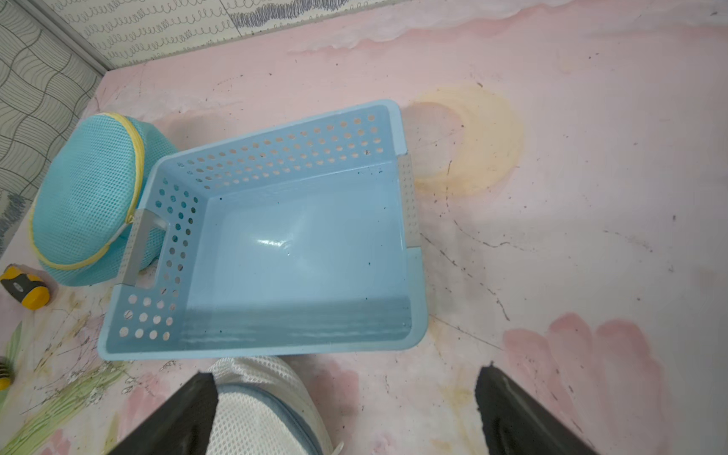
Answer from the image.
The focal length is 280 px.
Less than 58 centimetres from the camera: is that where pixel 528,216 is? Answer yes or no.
Yes.
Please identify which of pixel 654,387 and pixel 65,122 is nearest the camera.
Pixel 654,387.
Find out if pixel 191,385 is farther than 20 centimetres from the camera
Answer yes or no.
No.
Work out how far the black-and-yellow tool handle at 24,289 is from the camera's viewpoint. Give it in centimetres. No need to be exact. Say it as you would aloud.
Thirty-nine centimetres.
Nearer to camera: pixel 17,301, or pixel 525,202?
Pixel 525,202.
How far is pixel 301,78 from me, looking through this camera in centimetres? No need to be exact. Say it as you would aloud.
Forty-five centimetres.
